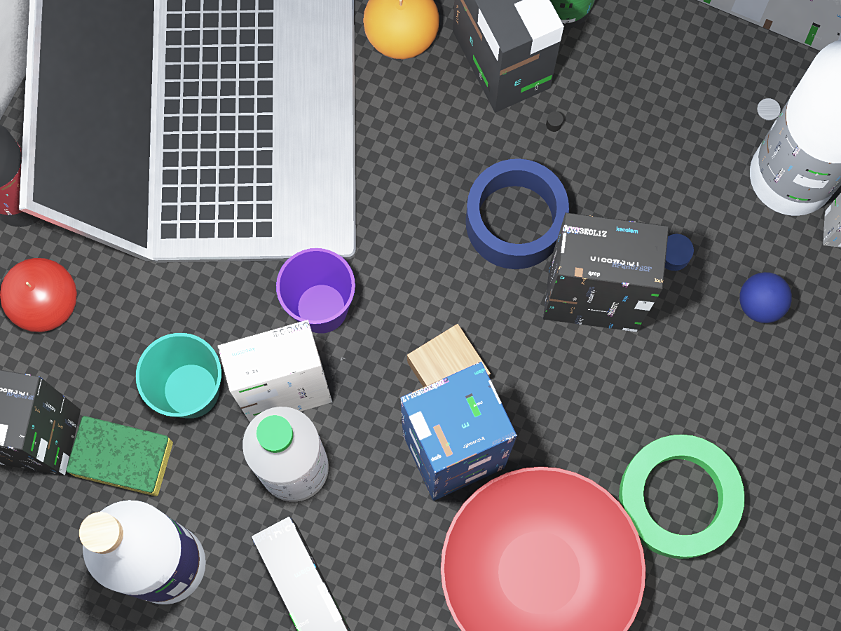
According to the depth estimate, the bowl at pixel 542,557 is 1.40 meters from the camera.
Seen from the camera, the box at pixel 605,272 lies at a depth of 1.31 meters.
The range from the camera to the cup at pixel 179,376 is 1.45 meters.
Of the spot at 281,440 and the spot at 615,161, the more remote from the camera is the spot at 615,161.
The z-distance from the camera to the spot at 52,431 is 1.35 meters.
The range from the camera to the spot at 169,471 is 1.43 meters.
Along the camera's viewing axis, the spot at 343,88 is 1.51 meters out.
